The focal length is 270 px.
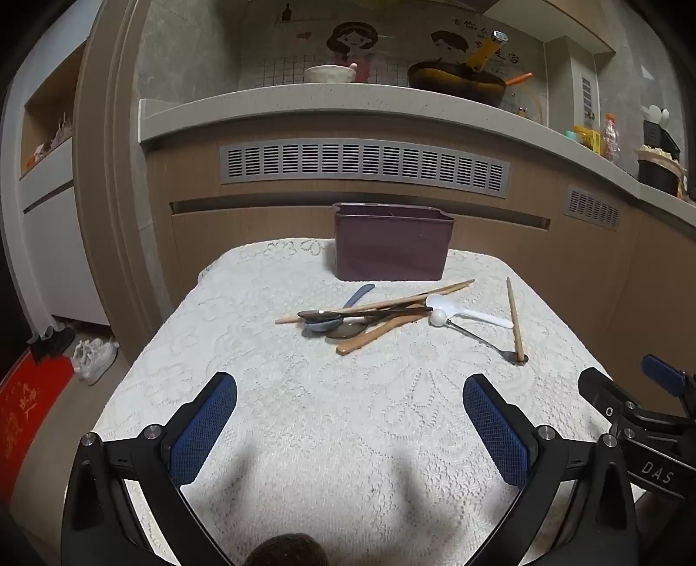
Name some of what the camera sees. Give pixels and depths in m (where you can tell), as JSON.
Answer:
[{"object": "lace-covered table", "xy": [270, 392]}, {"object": "kitchen counter", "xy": [348, 105], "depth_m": 0.376}, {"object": "dark purple utensil box", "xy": [392, 244], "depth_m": 0.387}]

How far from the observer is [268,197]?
48.9 centimetres

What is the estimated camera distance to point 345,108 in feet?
1.24

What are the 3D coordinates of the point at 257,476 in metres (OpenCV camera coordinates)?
(-0.065, 0.130, 0.151)

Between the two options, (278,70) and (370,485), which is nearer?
(370,485)

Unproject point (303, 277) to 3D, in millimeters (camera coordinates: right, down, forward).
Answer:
(-71, -27, 418)

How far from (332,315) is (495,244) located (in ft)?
1.41

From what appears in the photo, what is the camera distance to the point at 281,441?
0.587ft

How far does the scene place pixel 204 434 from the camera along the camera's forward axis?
7.6 cm

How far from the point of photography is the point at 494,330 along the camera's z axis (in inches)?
12.17

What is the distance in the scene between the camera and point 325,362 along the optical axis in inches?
10.24

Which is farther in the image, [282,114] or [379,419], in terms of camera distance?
[282,114]

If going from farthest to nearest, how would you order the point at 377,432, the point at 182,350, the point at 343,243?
the point at 343,243 → the point at 182,350 → the point at 377,432

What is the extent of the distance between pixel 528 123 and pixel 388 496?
0.63 meters

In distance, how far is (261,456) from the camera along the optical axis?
0.17 meters

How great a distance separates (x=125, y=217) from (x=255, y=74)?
0.81 m

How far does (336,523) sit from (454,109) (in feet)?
1.90

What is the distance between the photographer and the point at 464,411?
20.5 cm
